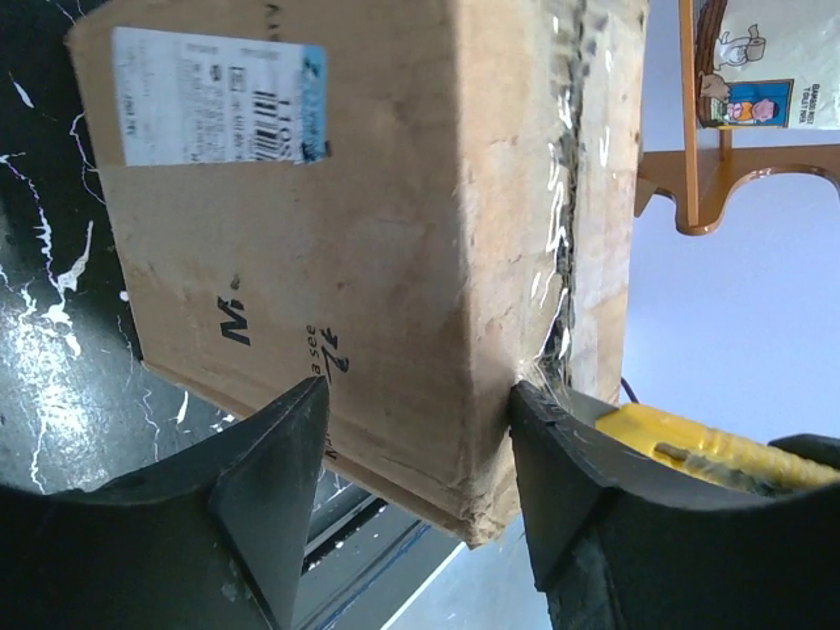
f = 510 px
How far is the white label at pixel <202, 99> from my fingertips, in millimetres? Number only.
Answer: 110
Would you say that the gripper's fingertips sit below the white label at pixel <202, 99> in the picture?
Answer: yes
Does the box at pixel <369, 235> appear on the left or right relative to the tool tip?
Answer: left
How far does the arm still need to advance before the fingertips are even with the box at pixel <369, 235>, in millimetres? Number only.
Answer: 16
